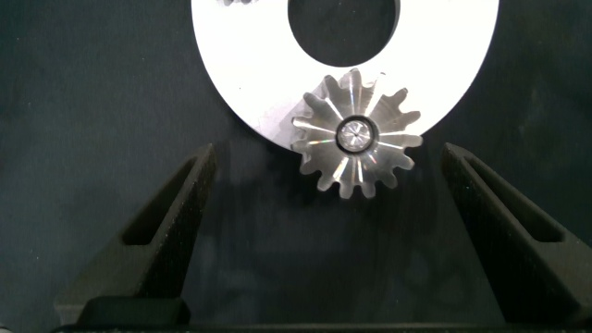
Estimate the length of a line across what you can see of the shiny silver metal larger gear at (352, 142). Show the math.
Physical size: about 4.1 cm
Opposite edges: (338, 183), (375, 80)
Size in the image = sqrt((375 - 338)^2 + (183 - 80)^2) = 109 px
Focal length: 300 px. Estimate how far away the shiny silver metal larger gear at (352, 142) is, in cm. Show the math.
Distance from the camera = focal length * physical size / size in the image = 300 * 4.1 / 109 = 11.3 cm
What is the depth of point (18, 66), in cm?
14.6
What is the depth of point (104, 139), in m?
0.153
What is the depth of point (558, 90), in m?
0.144
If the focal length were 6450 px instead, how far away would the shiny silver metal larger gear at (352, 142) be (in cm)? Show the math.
Distance from the camera = focal length * physical size / size in the image = 6450 * 4.1 / 109 = 242.6 cm
